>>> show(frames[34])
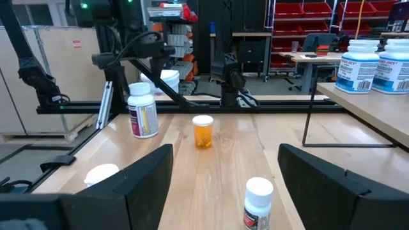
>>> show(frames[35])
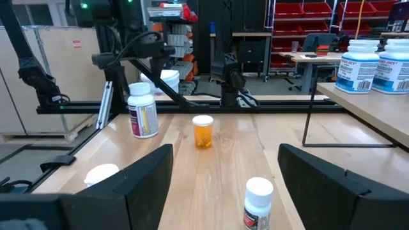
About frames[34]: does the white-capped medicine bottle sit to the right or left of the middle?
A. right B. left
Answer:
B
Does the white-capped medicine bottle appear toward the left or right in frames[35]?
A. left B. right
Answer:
A
